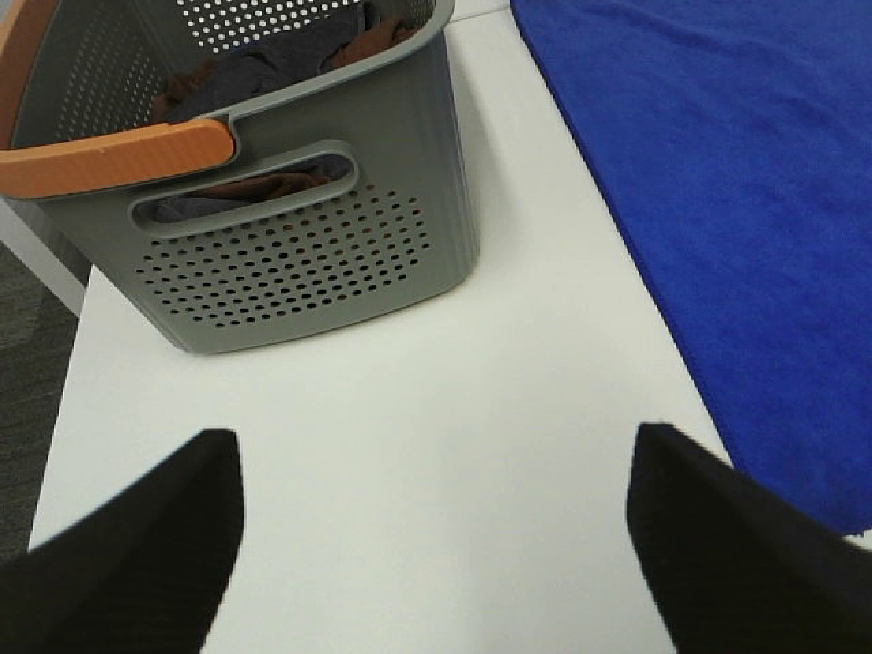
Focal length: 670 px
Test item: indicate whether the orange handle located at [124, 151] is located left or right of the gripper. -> left
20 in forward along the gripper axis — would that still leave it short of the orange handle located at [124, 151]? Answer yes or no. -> no
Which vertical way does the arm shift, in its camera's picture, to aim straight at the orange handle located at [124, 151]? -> up
